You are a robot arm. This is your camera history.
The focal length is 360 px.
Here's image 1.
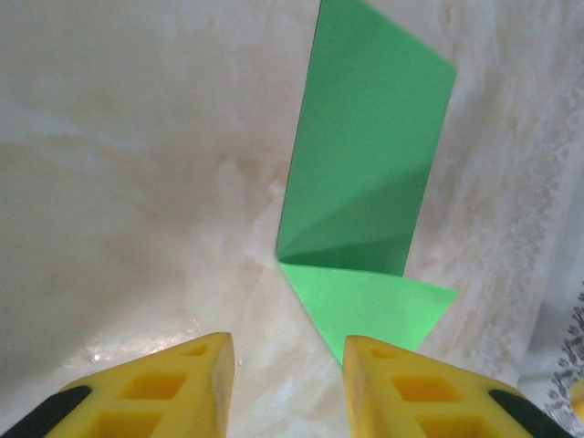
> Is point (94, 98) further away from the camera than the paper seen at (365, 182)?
no
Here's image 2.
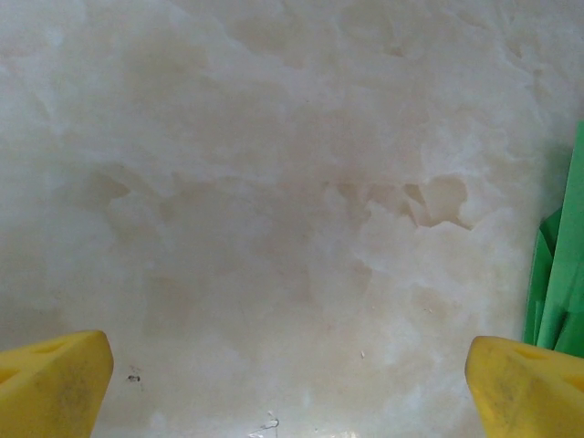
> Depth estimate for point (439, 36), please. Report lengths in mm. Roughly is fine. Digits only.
188
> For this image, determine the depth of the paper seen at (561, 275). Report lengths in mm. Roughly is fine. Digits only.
185
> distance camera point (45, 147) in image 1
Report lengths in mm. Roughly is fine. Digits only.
79
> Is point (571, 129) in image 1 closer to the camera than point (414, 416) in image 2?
no
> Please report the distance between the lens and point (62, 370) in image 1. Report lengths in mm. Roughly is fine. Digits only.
92
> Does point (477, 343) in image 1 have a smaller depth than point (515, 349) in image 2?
no
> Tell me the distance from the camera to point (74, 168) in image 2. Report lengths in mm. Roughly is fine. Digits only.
125
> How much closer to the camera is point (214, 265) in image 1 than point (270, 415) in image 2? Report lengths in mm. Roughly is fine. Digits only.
25
